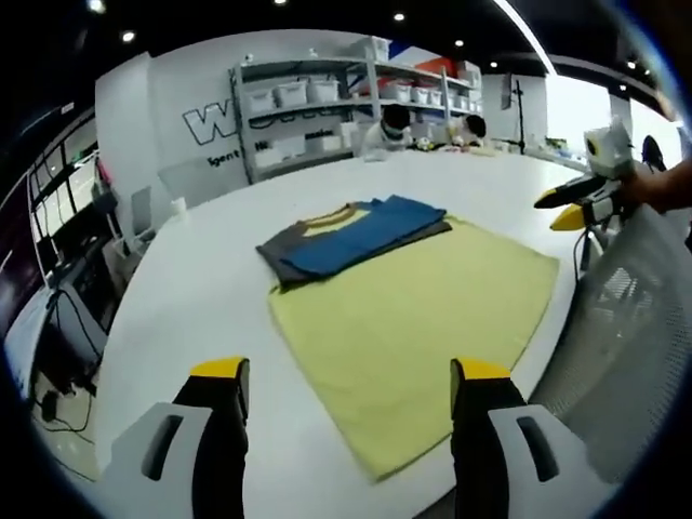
What's the camera-distance offset of point (384, 67) beyond point (282, 444)? [meters]
2.1 m
Can you see whether point (510, 143) or point (434, 108) is farther from the camera?
point (434, 108)
What's the camera depth reading for point (449, 81)? [meters]
2.9 m
Camera-to-point (340, 207) range? [meters]
0.5 m
Give me the depth of point (200, 293). [meters]
0.3 m
What is the true 3D distance from point (340, 207) to point (449, 81)? [meters]
4.2 m
how far away is point (200, 293) from point (384, 67)
[meters]
3.2 m
